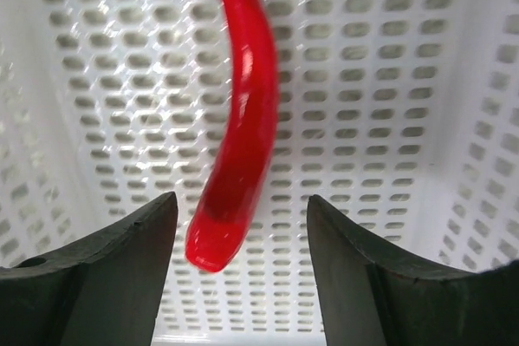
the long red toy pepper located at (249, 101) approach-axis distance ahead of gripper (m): 0.028
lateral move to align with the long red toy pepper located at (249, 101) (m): 0.004 right
